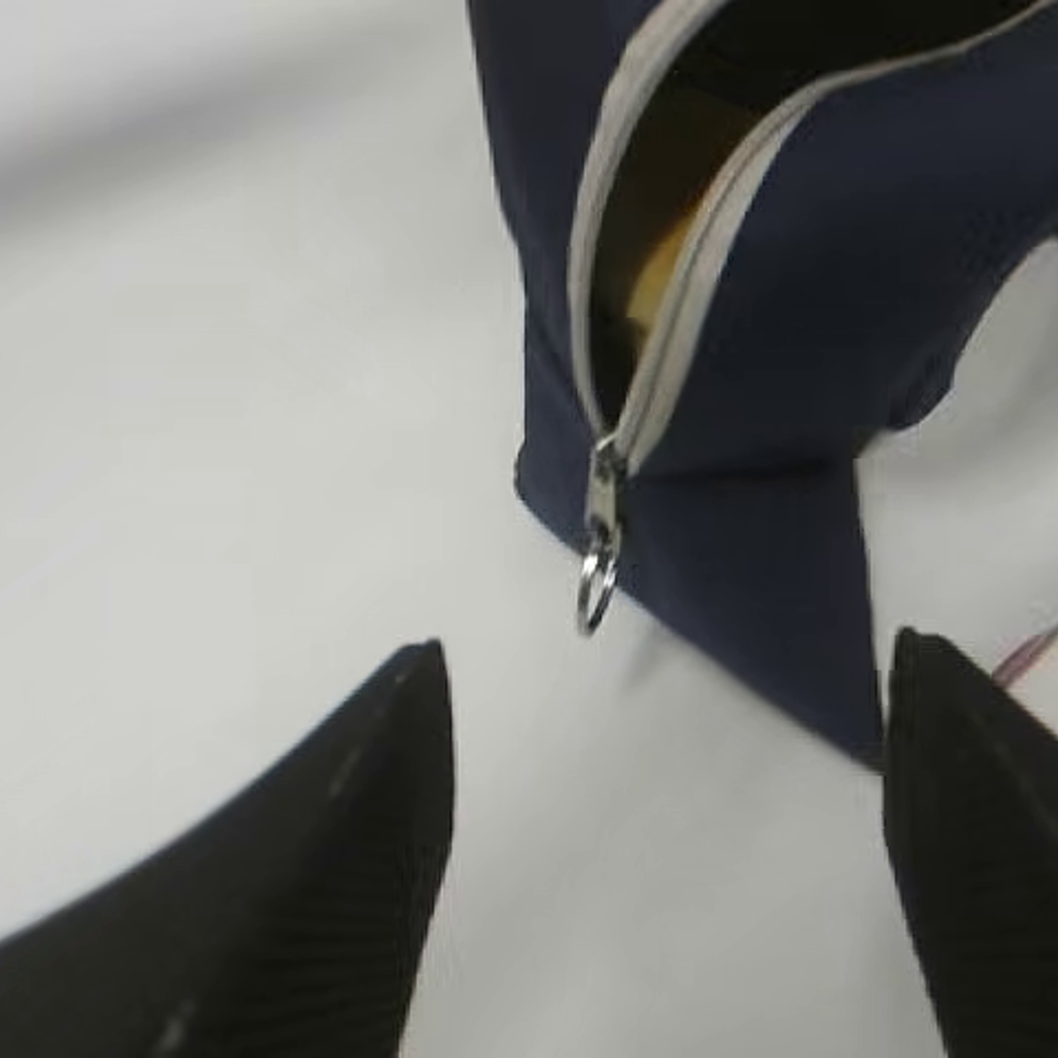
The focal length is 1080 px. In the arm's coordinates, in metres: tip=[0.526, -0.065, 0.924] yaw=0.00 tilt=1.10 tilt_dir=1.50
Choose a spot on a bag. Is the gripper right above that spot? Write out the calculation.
Bag: at (774, 203)
Going straight down, the gripper lands at: (569, 1024)
Offset right in the picture ~ 0.016 m
Offset up in the picture ~ 0.083 m
Picture right, in the arm's axes = (cos(yaw), sin(yaw)) = (cos(0.00), sin(0.00)) = (1.000, 0.000)
Picture up, in the arm's axes = (-sin(yaw), cos(yaw)) = (0.000, 1.000)
Move = offset right * picture right + offset up * picture up = 0.016 * (1.000, 0.000) + 0.083 * (0.000, 1.000) = (0.016, 0.083) m
Goal = tip + move = (0.526, -0.065) + (0.016, 0.083) = (0.542, 0.018) m
Distance to move = sqrt(0.016**2 + 0.083**2) = 0.085 m
Lined up (within 0.02 m)? 0.085 >= 0.02, so no
